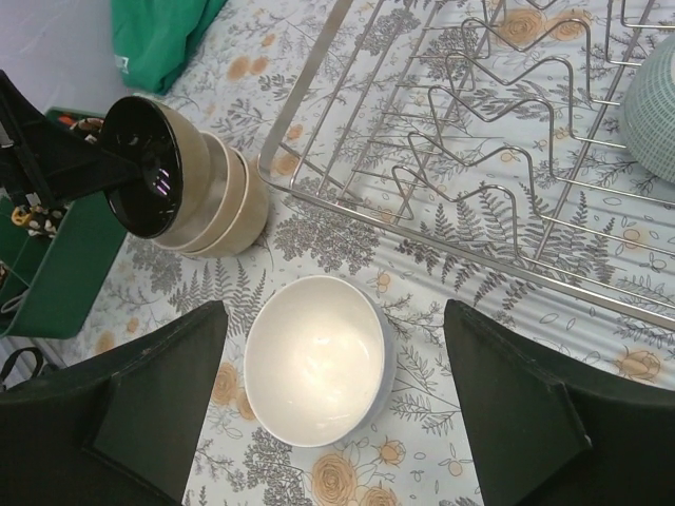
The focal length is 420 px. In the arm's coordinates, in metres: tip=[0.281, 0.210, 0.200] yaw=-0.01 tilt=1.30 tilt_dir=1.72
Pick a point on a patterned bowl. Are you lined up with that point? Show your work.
Patterned bowl: at (648, 105)
Where the gripper would land if lowered straight down: (464, 368)
Offset right in the picture ≈ 0.135 m
Offset up in the picture ≈ 0.129 m
Picture right, in the arm's axes = (cos(yaw), sin(yaw)) = (cos(-0.01), sin(-0.01)) = (1.000, -0.010)
Picture up, in the arm's axes = (-sin(yaw), cos(yaw)) = (0.010, 1.000)
Move = offset right × picture right + offset up × picture up = 0.135 × (1.000, -0.010) + 0.129 × (0.010, 1.000) = (0.136, 0.128) m
New position = tip + move = (0.281, 0.210) + (0.136, 0.128) = (0.417, 0.338) m
Length of the move = √(0.136² + 0.128²) = 0.187 m
Lined up (within 0.02 m)? 0.187 ≥ 0.02, so no
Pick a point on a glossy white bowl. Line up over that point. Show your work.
Glossy white bowl: at (320, 355)
Where the gripper would land if lowered straight down: (464, 368)
Offset right in the picture ≈ -0.116 m
Offset up in the picture ≈ 0.017 m
Picture right, in the arm's axes = (cos(yaw), sin(yaw)) = (cos(-0.01), sin(-0.01)) = (1.000, -0.010)
Picture up, in the arm's axes = (-sin(yaw), cos(yaw)) = (0.010, 1.000)
Move = offset right × picture right + offset up × picture up = -0.116 × (1.000, -0.010) + 0.017 × (0.010, 1.000) = (-0.116, 0.018) m
New position = tip + move = (0.281, 0.210) + (-0.116, 0.018) = (0.165, 0.228) m
Length of the move = √((-0.116)² + 0.018²) = 0.117 m
Already lined up (within 0.02 m)? 0.117 ≥ 0.02, so no
